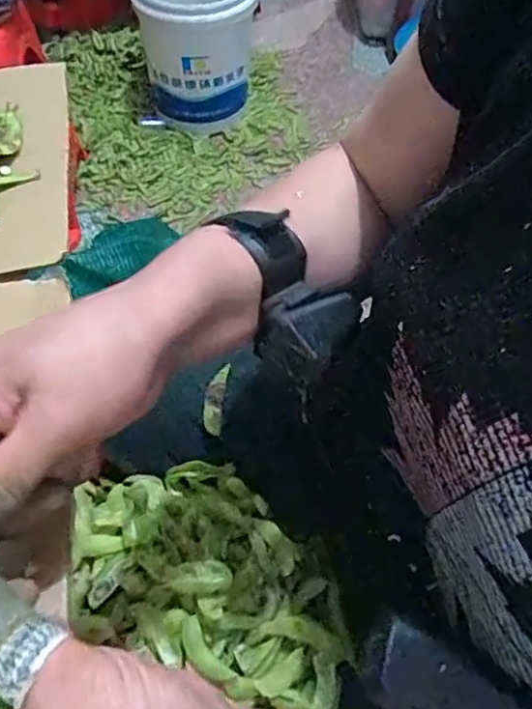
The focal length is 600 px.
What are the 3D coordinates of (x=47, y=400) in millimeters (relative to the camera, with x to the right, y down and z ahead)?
(-80, 16, 219)

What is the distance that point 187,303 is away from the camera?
258mm

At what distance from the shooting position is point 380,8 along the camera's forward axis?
1744 mm

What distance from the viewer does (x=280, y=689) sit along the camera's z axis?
1.408ft

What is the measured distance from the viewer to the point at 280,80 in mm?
1679

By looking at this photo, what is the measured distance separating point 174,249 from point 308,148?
52.08 inches

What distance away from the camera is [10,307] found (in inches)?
13.45

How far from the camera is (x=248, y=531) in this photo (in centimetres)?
47.6

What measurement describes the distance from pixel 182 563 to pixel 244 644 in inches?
2.90

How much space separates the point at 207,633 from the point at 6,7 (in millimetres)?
1072

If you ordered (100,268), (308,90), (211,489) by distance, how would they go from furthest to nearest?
(308,90), (100,268), (211,489)

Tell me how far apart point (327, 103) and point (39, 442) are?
5.252ft

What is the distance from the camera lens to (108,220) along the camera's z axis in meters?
1.36

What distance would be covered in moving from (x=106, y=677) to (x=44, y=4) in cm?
182.1

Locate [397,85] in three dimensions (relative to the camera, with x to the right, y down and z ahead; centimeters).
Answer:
(6.8, -14.0, 30.7)

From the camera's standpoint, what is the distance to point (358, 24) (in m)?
1.78

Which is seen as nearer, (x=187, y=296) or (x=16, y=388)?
(x=16, y=388)

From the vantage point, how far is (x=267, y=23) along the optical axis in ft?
5.89

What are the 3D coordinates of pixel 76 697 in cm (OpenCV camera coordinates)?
(-5.4, 9.7, 17.8)

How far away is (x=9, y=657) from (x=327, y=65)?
1.84 m

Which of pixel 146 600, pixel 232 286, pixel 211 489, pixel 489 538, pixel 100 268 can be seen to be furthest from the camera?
pixel 100 268

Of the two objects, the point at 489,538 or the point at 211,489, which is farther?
the point at 211,489

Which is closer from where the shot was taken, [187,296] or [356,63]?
[187,296]
